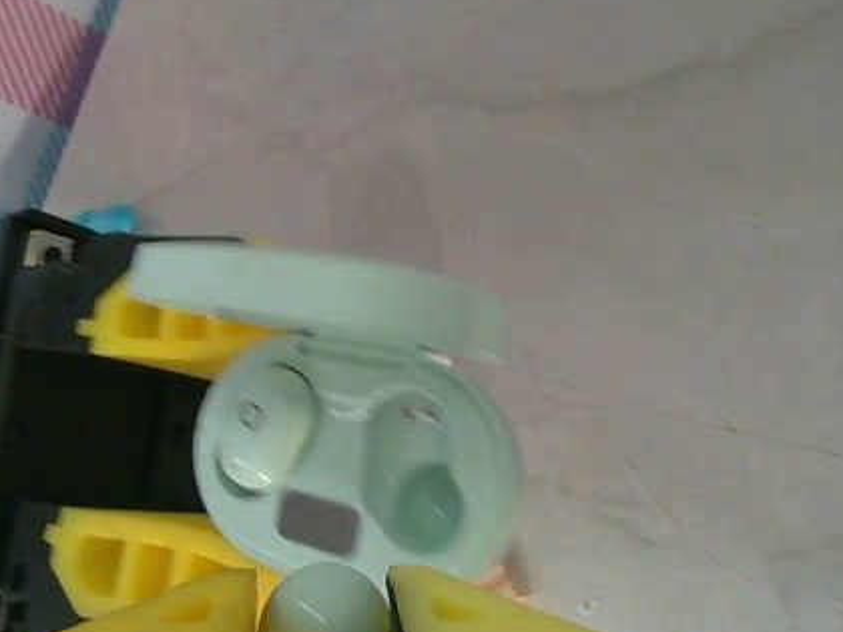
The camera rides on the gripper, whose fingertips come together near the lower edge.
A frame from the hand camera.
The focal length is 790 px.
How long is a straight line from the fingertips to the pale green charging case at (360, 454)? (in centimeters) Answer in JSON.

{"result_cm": 3.7}

